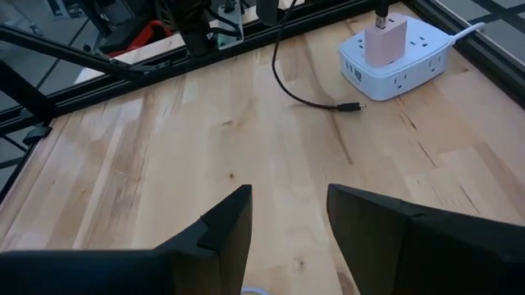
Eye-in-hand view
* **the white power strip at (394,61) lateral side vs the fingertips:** Right.
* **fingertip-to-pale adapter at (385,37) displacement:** Right: 122 mm, up: 69 mm, forward: 217 mm.
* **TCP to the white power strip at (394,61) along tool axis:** 232 mm.
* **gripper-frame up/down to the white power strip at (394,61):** Up: 44 mm.
